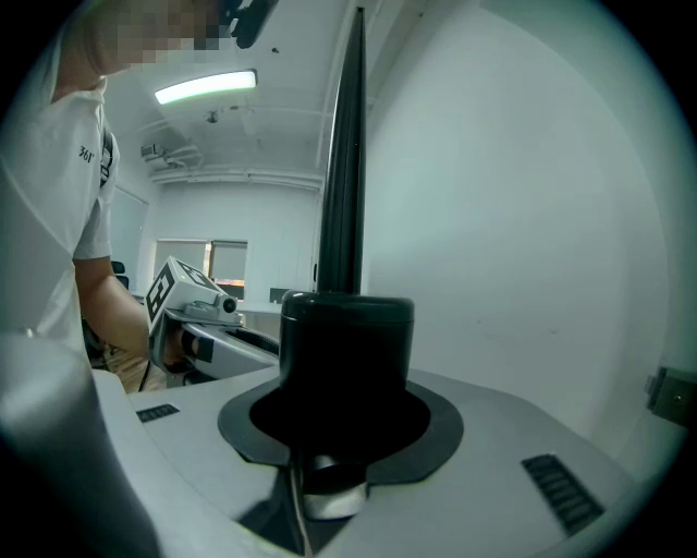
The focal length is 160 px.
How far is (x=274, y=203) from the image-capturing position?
2.719 metres

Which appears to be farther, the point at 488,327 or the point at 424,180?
the point at 424,180

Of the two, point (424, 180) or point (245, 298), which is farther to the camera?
point (245, 298)

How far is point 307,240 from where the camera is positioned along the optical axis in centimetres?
287.8

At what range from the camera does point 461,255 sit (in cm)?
59.1

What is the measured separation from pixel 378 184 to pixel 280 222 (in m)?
2.022

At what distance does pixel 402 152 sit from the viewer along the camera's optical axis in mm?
1041

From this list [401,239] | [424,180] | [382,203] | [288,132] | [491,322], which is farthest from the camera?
[288,132]

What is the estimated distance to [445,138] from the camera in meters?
0.629

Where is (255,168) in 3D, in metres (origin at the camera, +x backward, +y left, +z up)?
(-2.177, 1.516, 1.808)

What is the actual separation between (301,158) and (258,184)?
3.141 ft

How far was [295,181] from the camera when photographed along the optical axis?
254.9 cm

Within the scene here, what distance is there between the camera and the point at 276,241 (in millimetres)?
2730

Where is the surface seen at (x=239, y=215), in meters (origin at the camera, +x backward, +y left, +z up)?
(-2.553, 1.980, 1.156)

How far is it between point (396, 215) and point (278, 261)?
7.462ft

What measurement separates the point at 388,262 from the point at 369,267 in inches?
11.69

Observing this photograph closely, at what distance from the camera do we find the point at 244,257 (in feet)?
8.555
